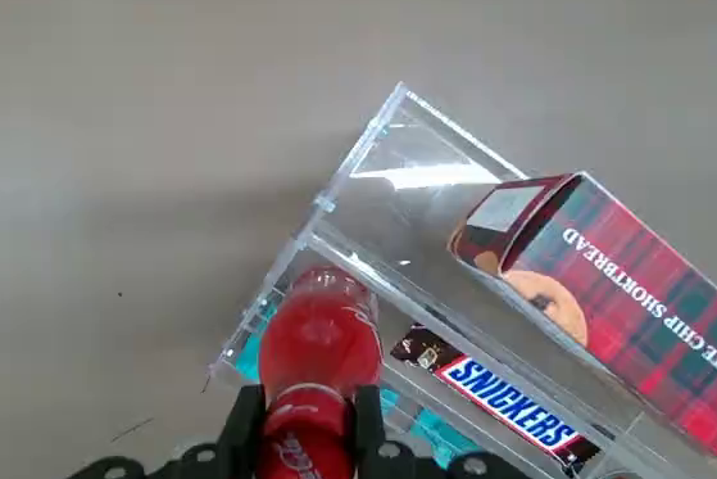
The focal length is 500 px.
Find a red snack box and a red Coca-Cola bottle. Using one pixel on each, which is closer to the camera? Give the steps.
Red snack box: at (557, 236), depth ≈ 14.8 cm
Red Coca-Cola bottle: at (320, 352), depth ≈ 17.1 cm
Compare the depths: 14.8 < 17.1
Closer: red snack box
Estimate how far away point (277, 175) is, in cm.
38.1
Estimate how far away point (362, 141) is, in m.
0.206
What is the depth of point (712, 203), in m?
0.376
